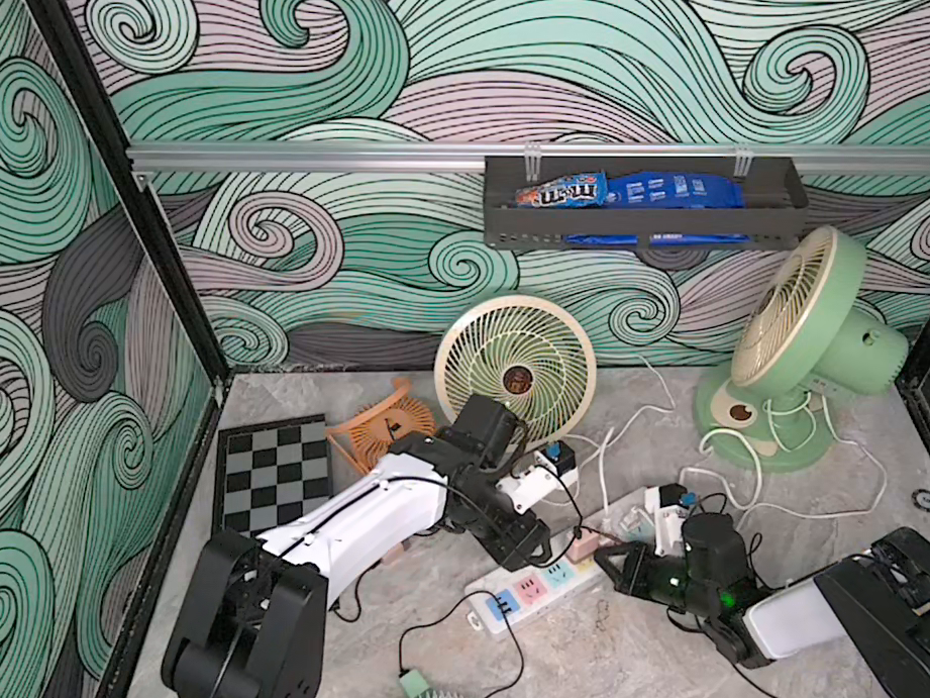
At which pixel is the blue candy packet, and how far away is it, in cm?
(627, 191), 94.2 cm
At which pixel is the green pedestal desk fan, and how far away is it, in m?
(811, 333), 0.878 m
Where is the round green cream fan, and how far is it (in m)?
(535, 359), 1.034 m
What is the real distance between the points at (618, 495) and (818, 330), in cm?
34.6
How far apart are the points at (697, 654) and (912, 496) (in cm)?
42.4
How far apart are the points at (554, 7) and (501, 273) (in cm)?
39.0
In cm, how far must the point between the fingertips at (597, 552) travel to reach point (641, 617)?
10.0
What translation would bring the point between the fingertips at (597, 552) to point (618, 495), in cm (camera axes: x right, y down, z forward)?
3.6, -6.8, 7.1
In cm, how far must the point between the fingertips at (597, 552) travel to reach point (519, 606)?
12.6
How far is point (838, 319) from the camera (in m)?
0.87
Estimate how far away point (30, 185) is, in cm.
82.3
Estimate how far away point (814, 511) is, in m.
1.05
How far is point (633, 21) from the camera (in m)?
0.85
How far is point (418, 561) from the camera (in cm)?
100.2
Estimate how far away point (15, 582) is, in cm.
79.3
